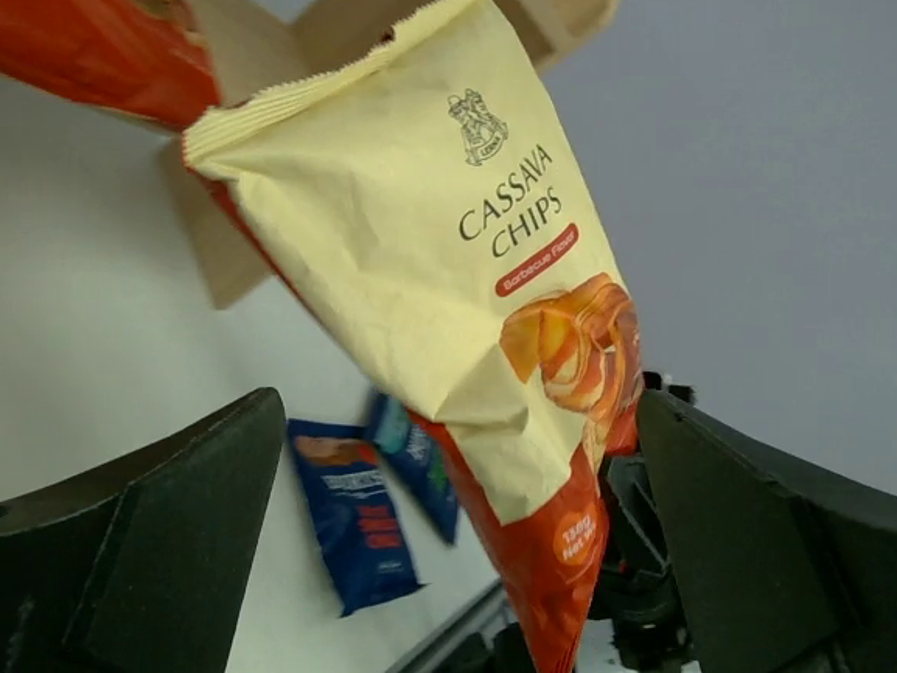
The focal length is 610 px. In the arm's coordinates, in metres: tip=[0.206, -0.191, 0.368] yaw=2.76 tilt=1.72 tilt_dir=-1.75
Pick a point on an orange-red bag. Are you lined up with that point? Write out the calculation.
Orange-red bag: pixel (94, 28)
Going straight down, the gripper lands: left of the picture
Error right in the picture ≈ -0.152 m, after correcting for the viewing angle (in raw pixels, the point is right of the landing spot)
Error up in the picture ≈ 0.206 m
Picture right, in the arm's axes = (cos(yaw), sin(yaw)) = (cos(2.76), sin(2.76)) = (-0.928, 0.372)
Picture up, in the arm's axes = (-sin(yaw), cos(yaw)) = (-0.372, -0.928)
Move = error right * picture right + error up * picture up = -0.152 * (-0.928, 0.372) + 0.206 * (-0.372, -0.928) = (0.064, -0.248) m
Target = tip + move = (0.206, -0.191) + (0.064, -0.248) = (0.270, -0.439) m
Distance to move = sqrt(0.064^2 + (-0.248)^2) = 0.256 m
Lined up (within 0.02 m)? 0.256 >= 0.02, so no
